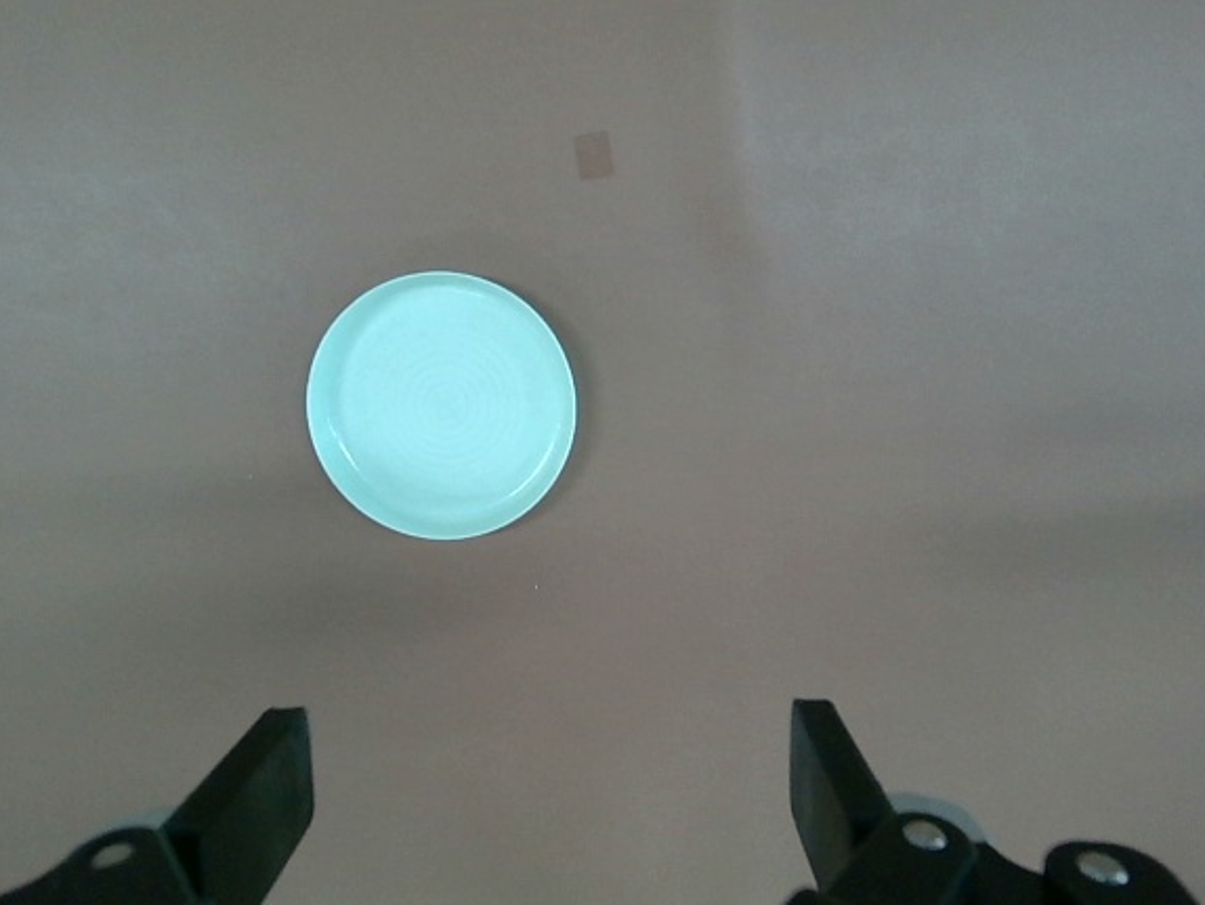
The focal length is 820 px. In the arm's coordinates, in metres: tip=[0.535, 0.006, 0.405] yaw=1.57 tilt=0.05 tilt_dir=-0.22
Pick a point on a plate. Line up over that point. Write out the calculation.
Plate: at (441, 385)
Where the gripper would land: (596, 420)
Error right in the image ≈ -0.107 m
Error up in the image ≈ 0.028 m
Image right, in the arm's axes = (cos(yaw), sin(yaw)) = (cos(1.57), sin(1.57)) = (0.001, 1.000)
Image up, in the arm's axes = (-sin(yaw), cos(yaw)) = (-1.000, 0.001)
Move = error right × image right + error up × image up = -0.107 × (0.001, 1.000) + 0.028 × (-1.000, 0.001) = (-0.028, -0.107) m
New position = tip + move = (0.535, 0.006) + (-0.028, -0.107) = (0.507, -0.101) m
Distance to move = √((-0.028)² + (-0.107)²) = 0.111 m
Lined up before moving (within 0.02 m)? 0.111 ≥ 0.02, so no
